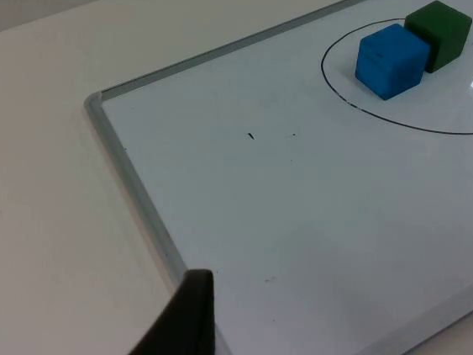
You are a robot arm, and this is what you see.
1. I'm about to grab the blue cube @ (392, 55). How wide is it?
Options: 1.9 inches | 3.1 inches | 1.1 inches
3.1 inches
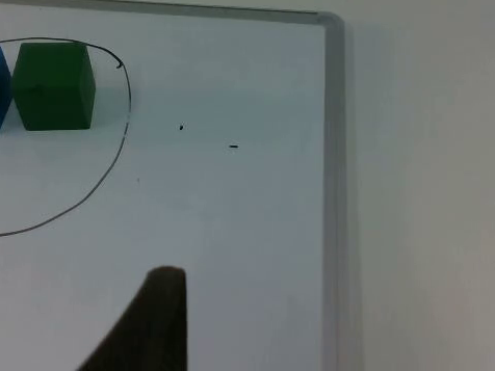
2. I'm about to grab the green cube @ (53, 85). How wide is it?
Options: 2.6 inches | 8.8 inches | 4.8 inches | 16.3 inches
2.6 inches
